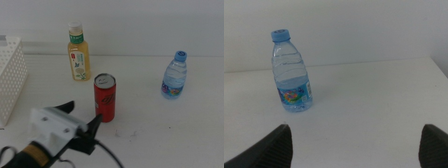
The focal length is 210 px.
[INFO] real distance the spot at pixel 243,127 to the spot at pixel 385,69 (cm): 38
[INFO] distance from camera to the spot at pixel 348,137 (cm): 37
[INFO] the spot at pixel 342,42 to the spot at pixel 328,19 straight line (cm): 8
